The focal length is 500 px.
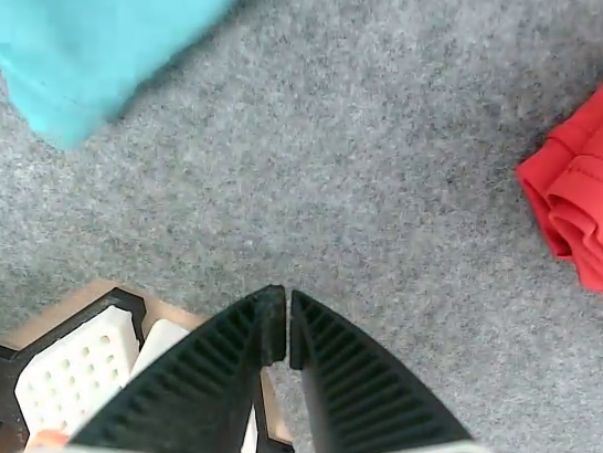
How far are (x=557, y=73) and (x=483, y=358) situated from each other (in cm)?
13.3

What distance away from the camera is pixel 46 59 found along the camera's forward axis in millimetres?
186

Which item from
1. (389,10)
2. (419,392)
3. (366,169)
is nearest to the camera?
(419,392)

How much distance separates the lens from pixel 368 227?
0.695 feet

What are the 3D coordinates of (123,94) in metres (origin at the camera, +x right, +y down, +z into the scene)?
(-0.067, -0.050, 0.191)

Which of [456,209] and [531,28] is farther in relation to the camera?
[456,209]

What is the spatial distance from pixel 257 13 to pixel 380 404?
0.14m

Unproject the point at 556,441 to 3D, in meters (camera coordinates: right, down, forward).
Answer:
(0.134, 0.113, 0.259)

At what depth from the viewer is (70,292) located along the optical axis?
0.22 m

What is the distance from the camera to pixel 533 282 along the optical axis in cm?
22.2

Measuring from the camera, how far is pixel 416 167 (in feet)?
0.66

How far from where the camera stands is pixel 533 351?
0.777 feet

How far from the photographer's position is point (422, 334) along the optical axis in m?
0.23

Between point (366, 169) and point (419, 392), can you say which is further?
point (366, 169)

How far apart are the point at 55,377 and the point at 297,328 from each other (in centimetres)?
14.7

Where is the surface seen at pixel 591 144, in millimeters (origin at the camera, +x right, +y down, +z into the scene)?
(101, -29, 170)

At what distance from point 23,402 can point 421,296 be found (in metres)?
0.18

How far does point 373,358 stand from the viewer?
105mm

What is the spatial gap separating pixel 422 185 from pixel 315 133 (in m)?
0.05

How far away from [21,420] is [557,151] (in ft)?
0.88

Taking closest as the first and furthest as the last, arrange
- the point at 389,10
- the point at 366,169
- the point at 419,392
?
the point at 419,392, the point at 389,10, the point at 366,169

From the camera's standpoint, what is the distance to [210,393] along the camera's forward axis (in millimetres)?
94
